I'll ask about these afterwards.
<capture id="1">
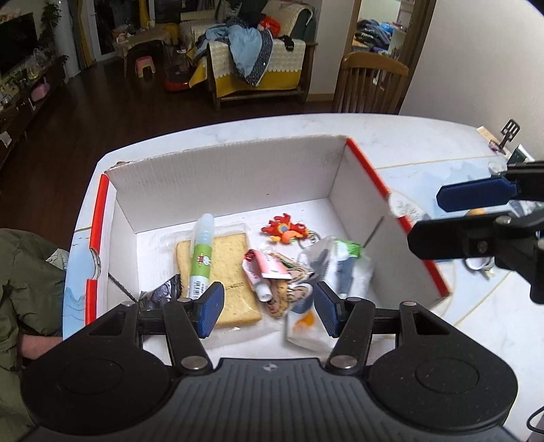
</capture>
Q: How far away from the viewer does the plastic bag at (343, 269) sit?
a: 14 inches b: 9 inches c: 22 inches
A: b
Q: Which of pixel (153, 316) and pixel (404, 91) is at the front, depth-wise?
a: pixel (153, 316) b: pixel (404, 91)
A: a
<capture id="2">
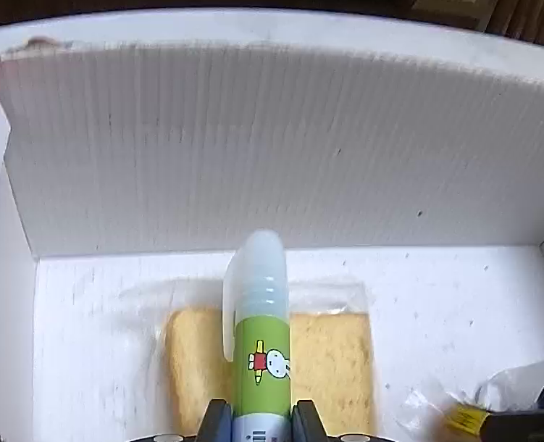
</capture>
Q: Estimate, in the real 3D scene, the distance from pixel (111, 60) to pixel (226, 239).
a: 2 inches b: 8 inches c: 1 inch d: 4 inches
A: d
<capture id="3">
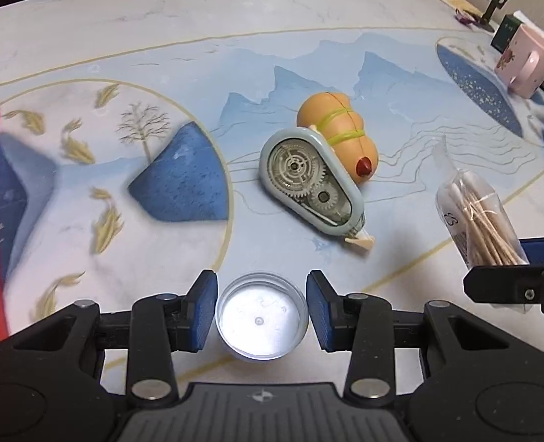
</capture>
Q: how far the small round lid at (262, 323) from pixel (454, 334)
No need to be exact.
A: 3 inches
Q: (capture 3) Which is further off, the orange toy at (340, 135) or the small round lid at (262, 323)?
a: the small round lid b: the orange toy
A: b
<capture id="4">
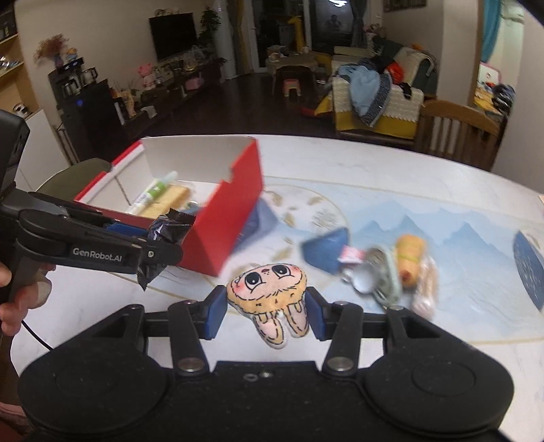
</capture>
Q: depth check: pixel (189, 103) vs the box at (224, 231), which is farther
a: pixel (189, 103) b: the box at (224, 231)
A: a
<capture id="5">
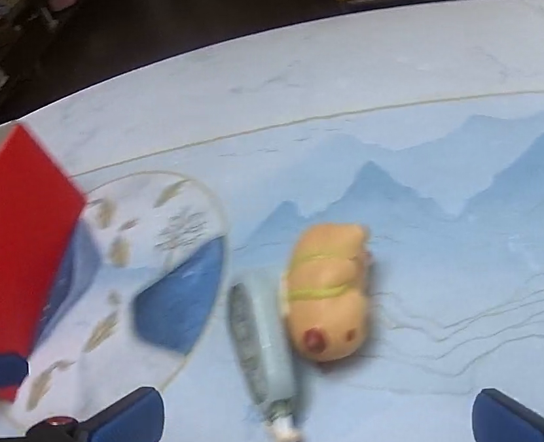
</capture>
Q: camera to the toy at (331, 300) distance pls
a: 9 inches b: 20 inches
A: a
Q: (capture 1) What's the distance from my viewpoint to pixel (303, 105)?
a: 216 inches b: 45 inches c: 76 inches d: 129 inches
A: c
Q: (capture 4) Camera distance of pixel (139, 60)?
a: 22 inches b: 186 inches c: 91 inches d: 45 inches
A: c
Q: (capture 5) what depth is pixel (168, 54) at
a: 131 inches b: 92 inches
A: b
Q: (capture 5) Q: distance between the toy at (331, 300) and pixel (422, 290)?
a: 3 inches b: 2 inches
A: a
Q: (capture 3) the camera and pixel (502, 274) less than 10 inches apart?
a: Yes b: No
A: a
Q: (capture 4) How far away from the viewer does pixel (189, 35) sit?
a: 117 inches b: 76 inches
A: a
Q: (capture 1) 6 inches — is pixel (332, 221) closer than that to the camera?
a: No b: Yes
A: a
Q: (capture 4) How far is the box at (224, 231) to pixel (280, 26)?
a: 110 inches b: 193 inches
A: b
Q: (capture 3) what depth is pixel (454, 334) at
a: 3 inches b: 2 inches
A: a
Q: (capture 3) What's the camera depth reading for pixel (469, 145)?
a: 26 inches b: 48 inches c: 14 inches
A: c
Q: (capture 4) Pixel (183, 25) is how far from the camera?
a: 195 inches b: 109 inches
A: b
